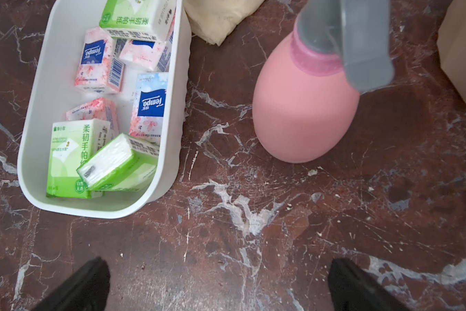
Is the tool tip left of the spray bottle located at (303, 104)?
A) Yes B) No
A
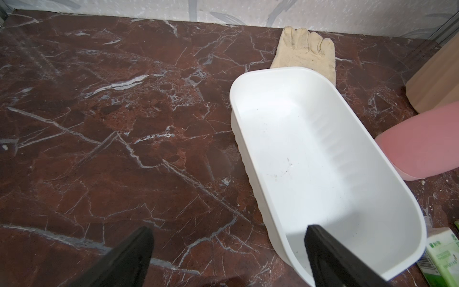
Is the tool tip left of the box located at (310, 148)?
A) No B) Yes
B
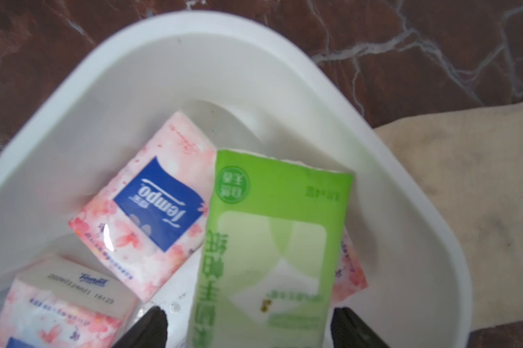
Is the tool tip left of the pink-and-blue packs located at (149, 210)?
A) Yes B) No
B
